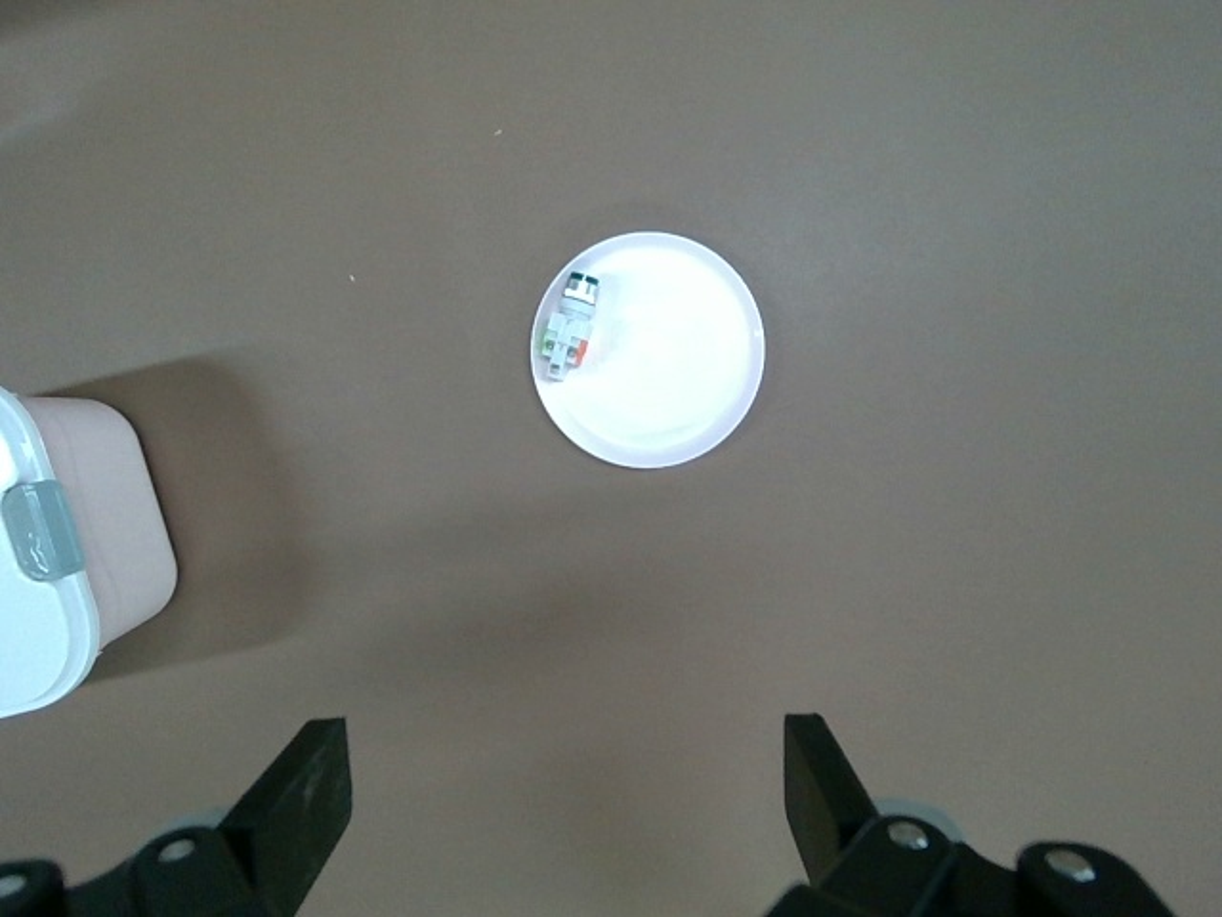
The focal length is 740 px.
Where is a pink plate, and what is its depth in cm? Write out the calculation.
Pixel: (669, 383)
Edge pixels: (564, 267), (730, 434)
Span in the image = sqrt((730 - 564)^2 + (434 - 267)^2) = 235 px
Physical span: about 18.5 cm
Depth = focal length * physical span / span in the image = 740 * 18.5 / 235 = 58.3 cm
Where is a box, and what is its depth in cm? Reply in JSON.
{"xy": [60, 554], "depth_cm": 48.8}
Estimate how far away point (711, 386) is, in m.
0.599
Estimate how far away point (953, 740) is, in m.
0.625
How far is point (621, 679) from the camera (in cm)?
63.7
